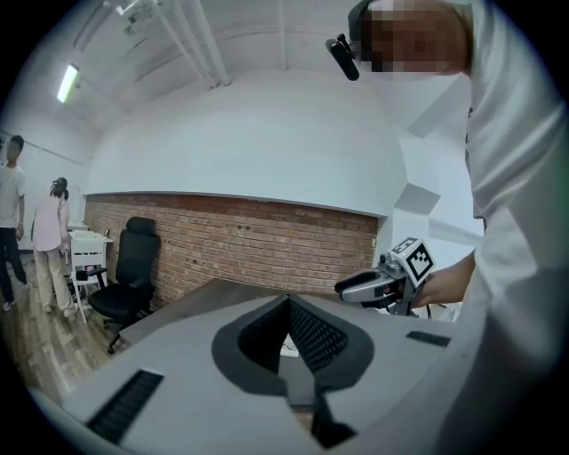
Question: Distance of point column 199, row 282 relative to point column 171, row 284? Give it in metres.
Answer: 0.384 meters

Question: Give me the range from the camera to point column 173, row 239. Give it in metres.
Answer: 1.067 meters

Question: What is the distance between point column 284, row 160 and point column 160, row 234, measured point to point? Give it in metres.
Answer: 1.393 meters

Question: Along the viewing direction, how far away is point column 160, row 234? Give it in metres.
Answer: 1.078 meters

